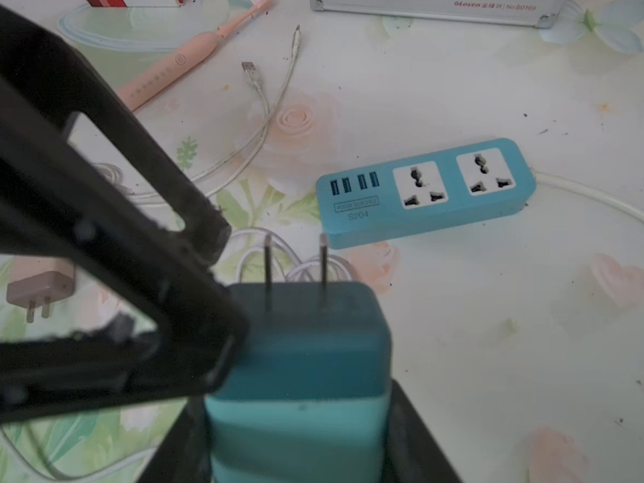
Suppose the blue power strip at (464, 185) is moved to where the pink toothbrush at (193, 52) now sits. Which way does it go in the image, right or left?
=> left
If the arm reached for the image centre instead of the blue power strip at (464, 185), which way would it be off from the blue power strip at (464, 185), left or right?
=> left
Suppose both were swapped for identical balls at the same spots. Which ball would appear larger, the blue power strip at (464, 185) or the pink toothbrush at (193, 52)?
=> the blue power strip
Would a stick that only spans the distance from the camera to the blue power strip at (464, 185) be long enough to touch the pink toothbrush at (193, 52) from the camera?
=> no
